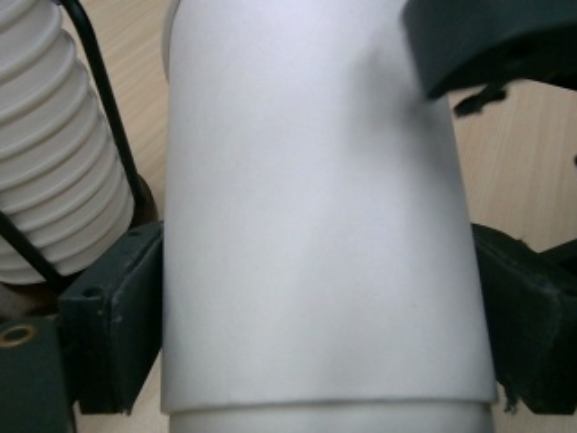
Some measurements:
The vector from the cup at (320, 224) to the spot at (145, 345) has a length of 4.4 cm.
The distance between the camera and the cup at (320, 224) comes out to 6.5 cm.
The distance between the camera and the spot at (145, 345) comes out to 7.8 cm.
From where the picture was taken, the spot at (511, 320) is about 7.1 cm away.
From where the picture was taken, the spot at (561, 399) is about 6.7 cm away.
